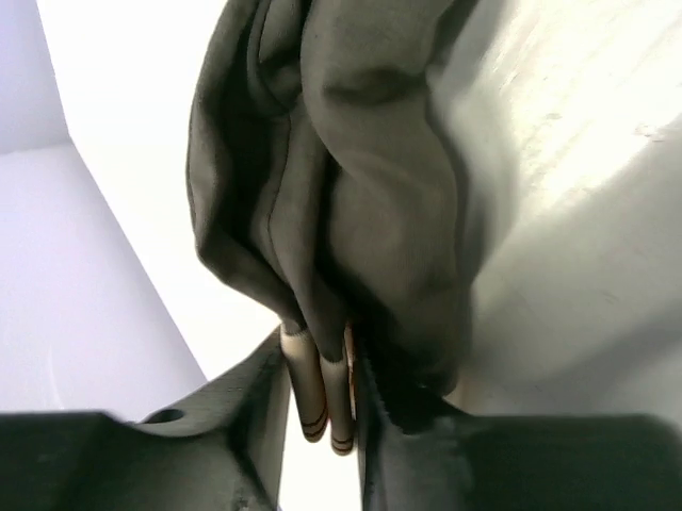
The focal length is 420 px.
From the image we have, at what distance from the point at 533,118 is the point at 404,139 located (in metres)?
0.03

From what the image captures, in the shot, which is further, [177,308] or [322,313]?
[177,308]

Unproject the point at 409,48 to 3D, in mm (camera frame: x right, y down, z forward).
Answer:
(14, -47, 93)

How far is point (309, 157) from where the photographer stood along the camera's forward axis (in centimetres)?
11.5

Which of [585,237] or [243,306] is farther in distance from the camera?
[243,306]

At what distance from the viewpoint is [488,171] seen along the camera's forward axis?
0.319 feet

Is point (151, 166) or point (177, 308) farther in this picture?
point (177, 308)

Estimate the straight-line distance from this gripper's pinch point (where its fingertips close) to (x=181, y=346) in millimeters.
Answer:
348

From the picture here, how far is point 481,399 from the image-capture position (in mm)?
124

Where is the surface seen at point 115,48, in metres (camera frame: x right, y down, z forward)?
(-0.158, -0.143, 0.279)

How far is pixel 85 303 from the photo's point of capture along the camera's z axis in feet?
1.47

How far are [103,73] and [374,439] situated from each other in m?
0.36

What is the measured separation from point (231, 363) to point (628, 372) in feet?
0.90

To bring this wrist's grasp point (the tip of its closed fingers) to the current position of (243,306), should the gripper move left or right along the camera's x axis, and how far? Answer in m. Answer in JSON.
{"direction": "left", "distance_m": 0.055}

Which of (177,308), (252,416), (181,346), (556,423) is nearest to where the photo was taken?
(556,423)

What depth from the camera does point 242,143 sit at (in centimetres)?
12.3

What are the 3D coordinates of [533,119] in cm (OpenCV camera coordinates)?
(3.8, -2.9, 8.6)

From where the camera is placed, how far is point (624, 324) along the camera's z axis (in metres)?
0.09

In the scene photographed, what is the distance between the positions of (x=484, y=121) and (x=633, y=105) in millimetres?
30

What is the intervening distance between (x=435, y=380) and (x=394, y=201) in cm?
5.4

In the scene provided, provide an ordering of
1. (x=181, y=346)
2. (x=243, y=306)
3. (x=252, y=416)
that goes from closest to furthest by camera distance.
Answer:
(x=252, y=416)
(x=243, y=306)
(x=181, y=346)

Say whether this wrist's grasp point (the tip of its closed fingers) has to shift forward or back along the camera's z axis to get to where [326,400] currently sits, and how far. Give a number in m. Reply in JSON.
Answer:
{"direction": "back", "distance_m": 0.022}

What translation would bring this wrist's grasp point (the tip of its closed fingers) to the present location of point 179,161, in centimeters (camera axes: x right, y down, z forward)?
(-9.5, -8.4, 10.5)

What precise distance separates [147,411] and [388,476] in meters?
0.42

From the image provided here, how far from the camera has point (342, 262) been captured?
0.12m

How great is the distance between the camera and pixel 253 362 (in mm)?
102

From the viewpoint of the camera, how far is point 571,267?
9.0cm
